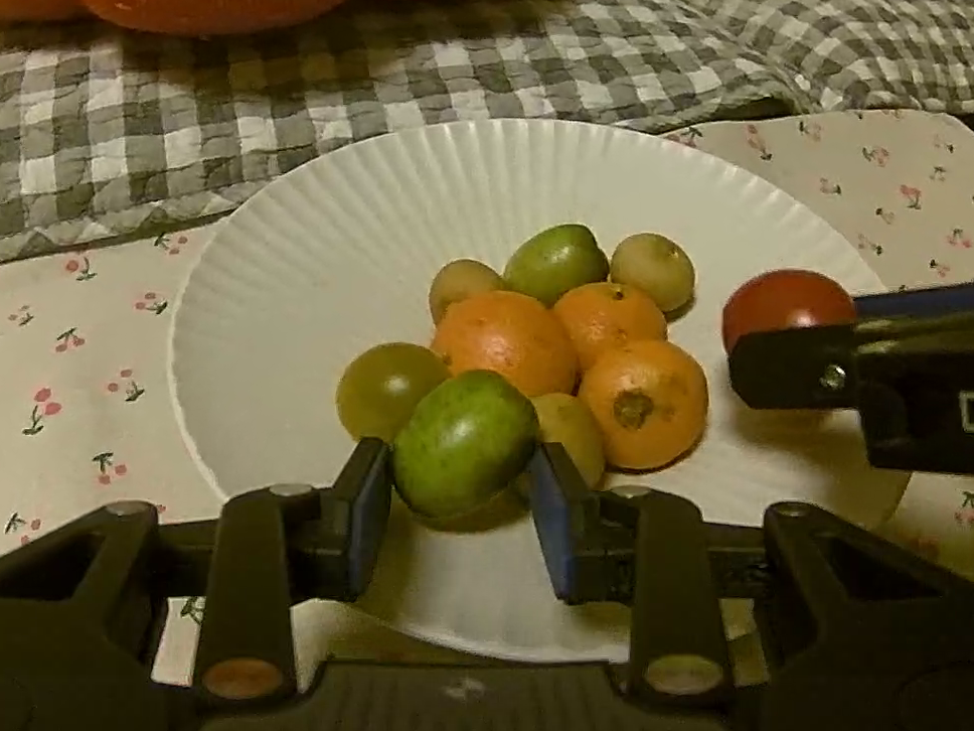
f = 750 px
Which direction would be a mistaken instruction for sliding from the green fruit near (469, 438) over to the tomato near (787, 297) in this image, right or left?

left

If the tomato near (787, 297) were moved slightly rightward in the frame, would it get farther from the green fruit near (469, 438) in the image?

yes

